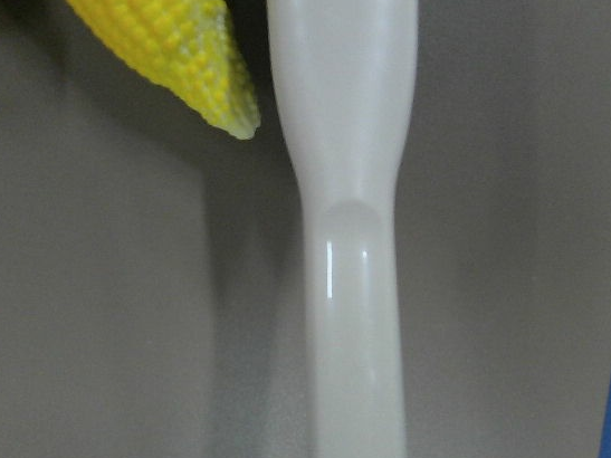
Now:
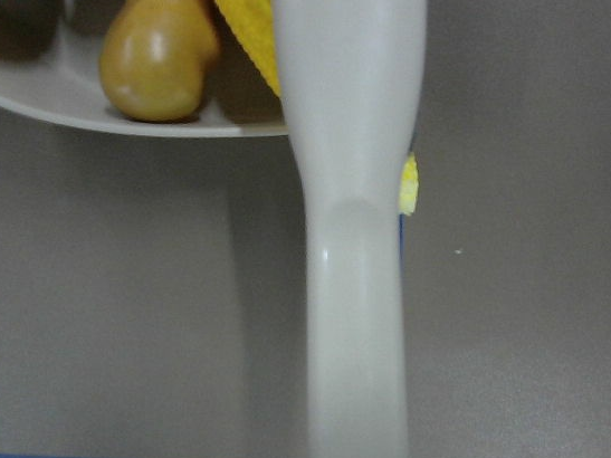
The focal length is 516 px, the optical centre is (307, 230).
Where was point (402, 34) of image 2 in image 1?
moved
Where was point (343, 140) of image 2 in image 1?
moved
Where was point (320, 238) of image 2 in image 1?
moved
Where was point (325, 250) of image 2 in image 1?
moved
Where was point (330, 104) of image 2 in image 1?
moved
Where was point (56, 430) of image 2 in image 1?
out of view
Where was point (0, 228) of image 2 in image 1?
out of view
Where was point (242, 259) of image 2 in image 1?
out of view
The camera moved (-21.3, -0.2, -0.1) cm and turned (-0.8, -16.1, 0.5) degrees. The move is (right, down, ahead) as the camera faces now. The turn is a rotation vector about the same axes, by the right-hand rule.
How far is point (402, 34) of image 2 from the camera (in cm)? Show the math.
In image 1: it moved, so can't triangulate
Estimated depth ~ 11.3 cm
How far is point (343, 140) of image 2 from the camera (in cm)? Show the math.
In image 1: it moved, so can't triangulate
Estimated depth ~ 11.1 cm
